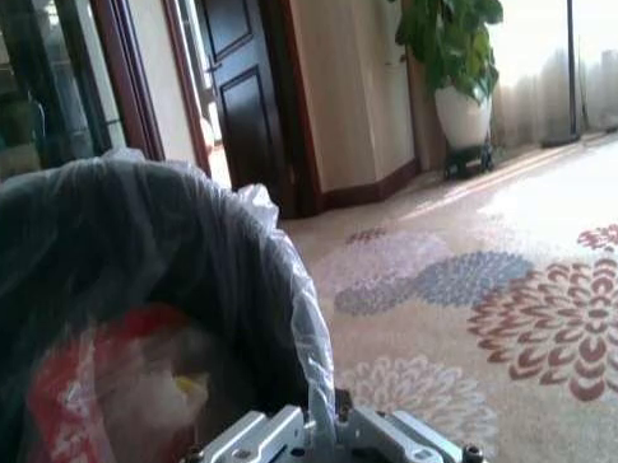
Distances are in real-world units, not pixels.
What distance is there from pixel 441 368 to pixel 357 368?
206 mm

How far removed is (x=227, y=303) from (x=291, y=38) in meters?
2.572

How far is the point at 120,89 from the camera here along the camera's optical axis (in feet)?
3.989

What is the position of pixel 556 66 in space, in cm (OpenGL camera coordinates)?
(157.6, 78.6, -273.7)

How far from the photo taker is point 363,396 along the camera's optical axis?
932 millimetres

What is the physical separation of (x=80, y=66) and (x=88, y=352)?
131.1cm

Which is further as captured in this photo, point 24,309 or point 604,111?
point 604,111

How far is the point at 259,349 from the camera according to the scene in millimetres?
226

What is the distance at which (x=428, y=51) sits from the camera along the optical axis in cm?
253.0

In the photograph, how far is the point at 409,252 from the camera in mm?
1676

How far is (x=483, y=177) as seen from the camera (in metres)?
2.403

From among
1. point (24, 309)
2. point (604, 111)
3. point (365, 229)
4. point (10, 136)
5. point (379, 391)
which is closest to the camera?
point (24, 309)

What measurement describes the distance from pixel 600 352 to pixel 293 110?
214.3 cm

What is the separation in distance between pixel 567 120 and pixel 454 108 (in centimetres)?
86.1

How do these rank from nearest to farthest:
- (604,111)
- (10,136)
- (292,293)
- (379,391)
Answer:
(292,293) → (379,391) → (10,136) → (604,111)

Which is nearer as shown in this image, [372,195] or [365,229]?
[365,229]

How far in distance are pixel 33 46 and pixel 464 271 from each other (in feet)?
4.680

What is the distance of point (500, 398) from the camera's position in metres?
0.810

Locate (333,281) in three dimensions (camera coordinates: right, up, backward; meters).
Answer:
(0.093, -0.150, -1.625)

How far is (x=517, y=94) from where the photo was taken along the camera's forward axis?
291.9 centimetres

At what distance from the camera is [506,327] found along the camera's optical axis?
3.361 feet

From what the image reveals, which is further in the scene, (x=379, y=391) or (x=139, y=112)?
(x=139, y=112)

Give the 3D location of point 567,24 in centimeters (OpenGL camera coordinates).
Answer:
(154.3, 92.3, -257.3)
